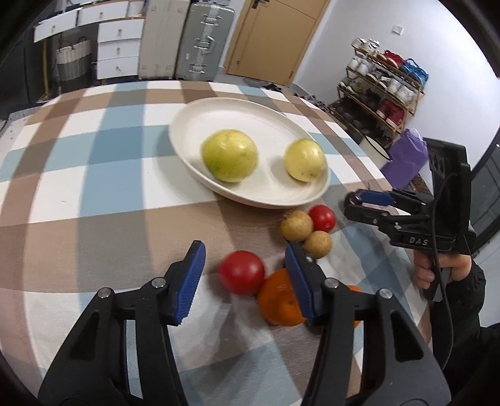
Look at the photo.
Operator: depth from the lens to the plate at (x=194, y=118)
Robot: 292mm.
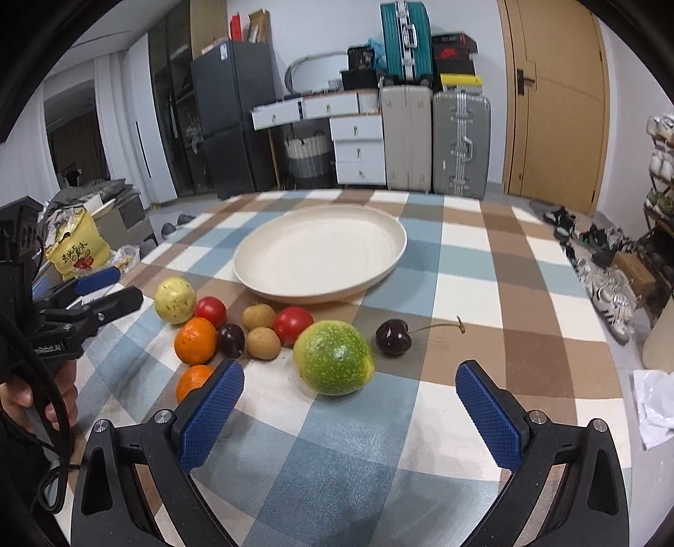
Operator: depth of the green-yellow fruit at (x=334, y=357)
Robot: 163mm.
